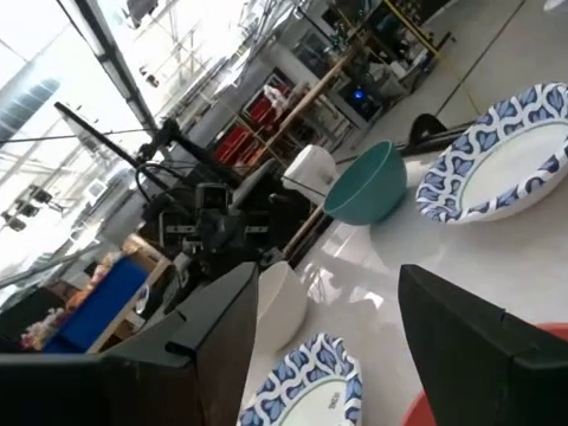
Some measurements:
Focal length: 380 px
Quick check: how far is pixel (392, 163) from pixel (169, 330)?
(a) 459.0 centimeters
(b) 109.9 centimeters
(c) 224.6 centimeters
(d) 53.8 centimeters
(d) 53.8 centimeters
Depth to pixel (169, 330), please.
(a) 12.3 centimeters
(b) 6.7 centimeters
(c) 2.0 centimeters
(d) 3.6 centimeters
(b) 6.7 centimeters
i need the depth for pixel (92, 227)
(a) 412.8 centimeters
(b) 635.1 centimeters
(a) 412.8 centimeters
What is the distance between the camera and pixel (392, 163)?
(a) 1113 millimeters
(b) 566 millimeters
(b) 566 millimeters
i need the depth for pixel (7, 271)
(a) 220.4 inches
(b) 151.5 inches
(b) 151.5 inches
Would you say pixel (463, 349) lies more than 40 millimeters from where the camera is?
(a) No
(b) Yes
(b) Yes
